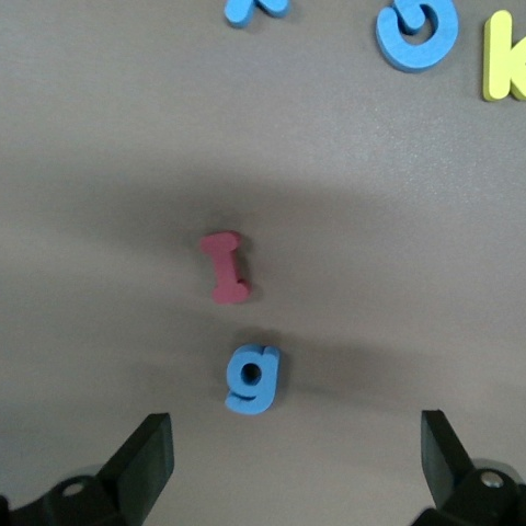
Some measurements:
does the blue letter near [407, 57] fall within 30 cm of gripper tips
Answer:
Yes
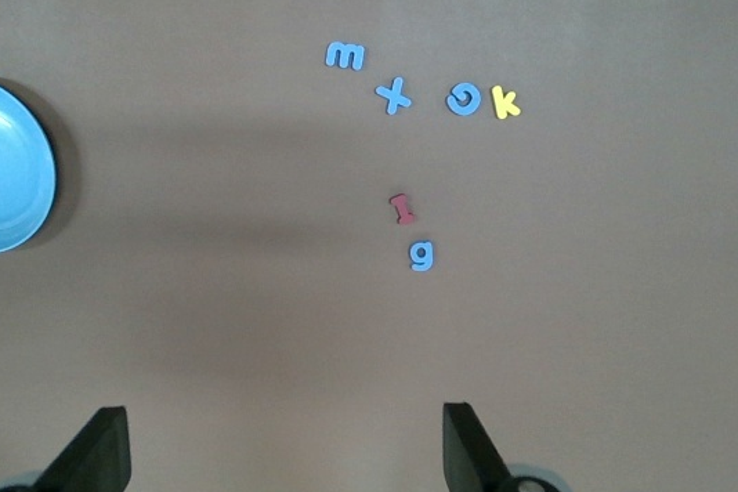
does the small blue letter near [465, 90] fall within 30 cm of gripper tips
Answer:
No
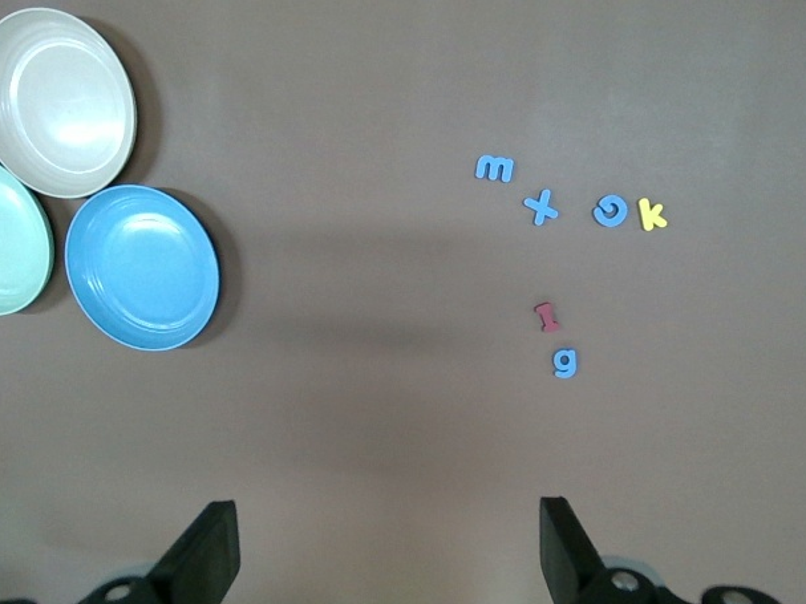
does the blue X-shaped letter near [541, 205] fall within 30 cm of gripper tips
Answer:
No
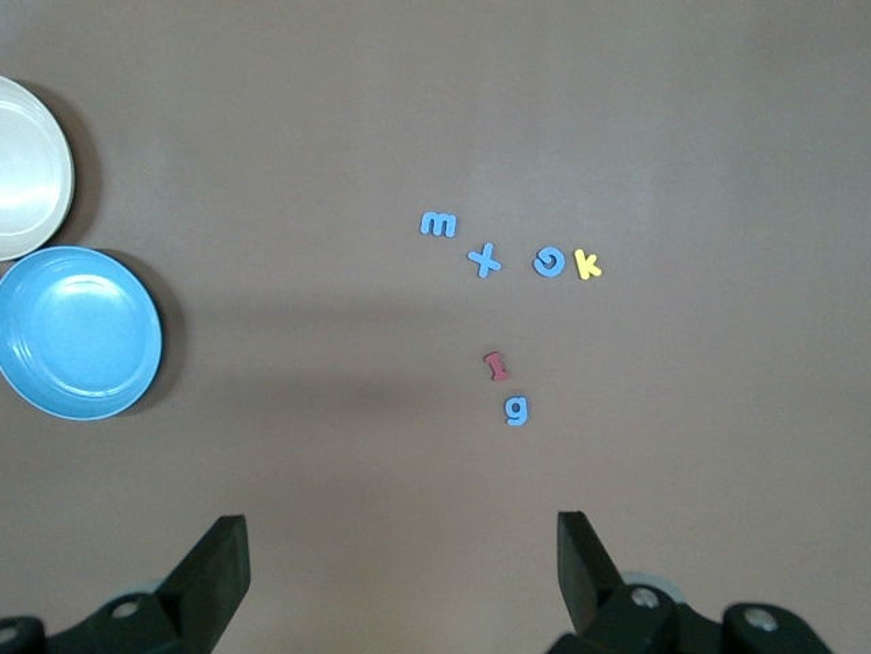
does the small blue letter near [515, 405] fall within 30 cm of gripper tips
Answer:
No
